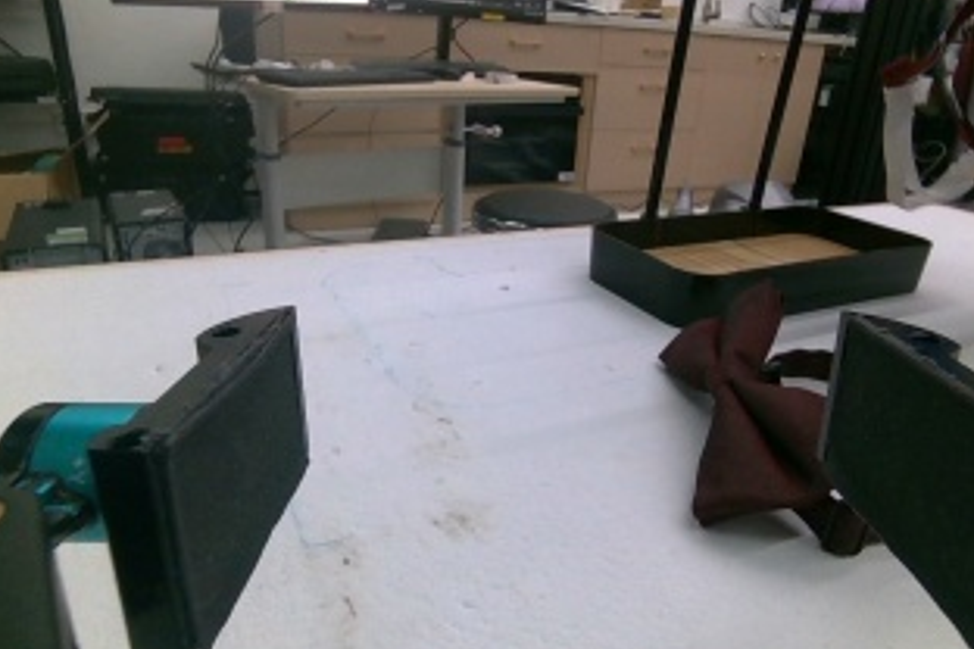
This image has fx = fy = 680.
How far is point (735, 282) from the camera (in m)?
0.332
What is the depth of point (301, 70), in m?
1.529
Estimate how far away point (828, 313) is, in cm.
37.1
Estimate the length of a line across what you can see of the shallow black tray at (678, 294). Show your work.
Real size ≈ 19.9 cm
Edge pixels: (594, 278), (927, 250)
Size in pixels = √((927 − 594)² + (278 − 250)²) = 334 px
